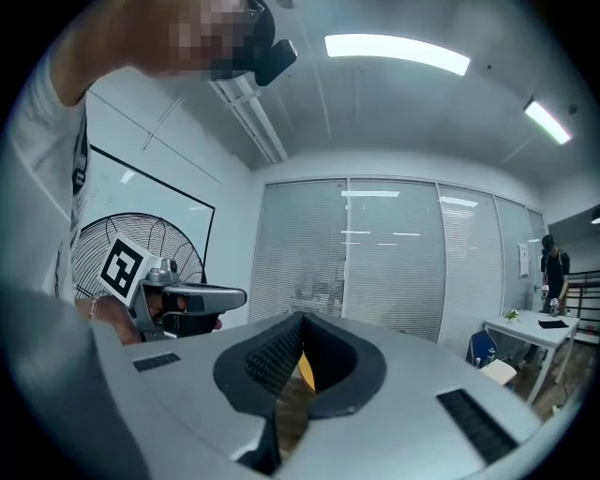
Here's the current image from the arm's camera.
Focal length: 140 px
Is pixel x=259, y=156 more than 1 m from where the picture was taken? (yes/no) yes
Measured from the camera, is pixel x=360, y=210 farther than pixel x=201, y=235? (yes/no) yes
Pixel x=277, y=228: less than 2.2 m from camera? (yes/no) yes
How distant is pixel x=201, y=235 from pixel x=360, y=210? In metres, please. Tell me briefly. Approximately 1.69 m.
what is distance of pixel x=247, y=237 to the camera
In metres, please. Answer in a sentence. I'd estimate 1.81 m.
